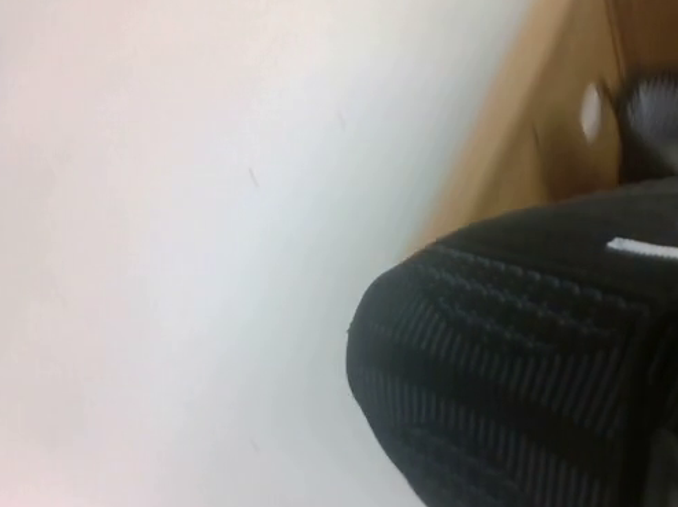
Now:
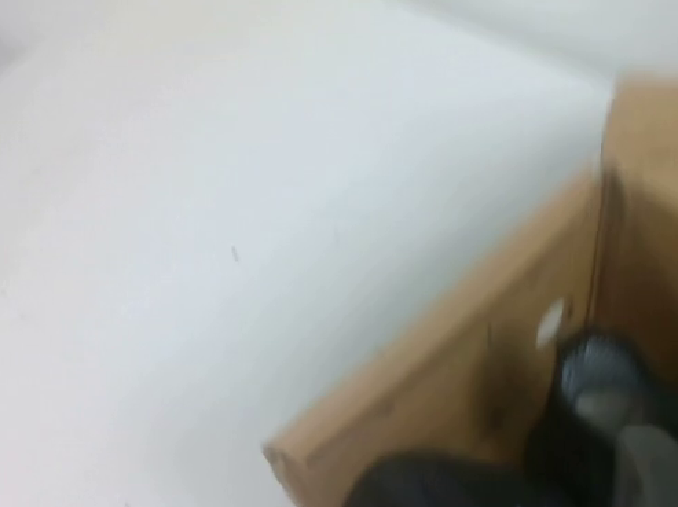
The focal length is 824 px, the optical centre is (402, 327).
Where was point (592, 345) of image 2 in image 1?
[644, 90]
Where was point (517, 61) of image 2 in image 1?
out of view
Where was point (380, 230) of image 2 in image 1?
[388, 97]
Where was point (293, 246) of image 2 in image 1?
[314, 149]
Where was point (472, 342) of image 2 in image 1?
[522, 149]
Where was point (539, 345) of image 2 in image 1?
[588, 136]
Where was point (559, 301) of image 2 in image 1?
[592, 77]
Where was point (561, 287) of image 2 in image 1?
[589, 61]
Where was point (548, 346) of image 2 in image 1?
[598, 130]
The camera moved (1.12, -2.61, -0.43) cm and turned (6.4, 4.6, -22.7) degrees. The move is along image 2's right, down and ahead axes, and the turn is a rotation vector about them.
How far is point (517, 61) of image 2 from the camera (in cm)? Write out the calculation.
Same point in image 1: out of view, so can't triangulate
Depth by eye: about 66.5 cm
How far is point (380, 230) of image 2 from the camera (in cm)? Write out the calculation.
Same point in image 1: (388, 97)
Lens distortion: small
Corrected for the turn = (388, 97) rotated by (-6.4, -4.6, 22.7) degrees = (395, 191)
Parallax in y = 191 - 230 = -39 px
Pixels from centre = 191 - 327 = -136 px
Depth = (focal length * move down - pixels from centre * move ahead) / parallax = (824 * (-2.61) - (-136) * (-0.43)) / (-39) = (-2150.64 - 58.48) / (-39) = -2209.12 / (-39) = 56.6 cm
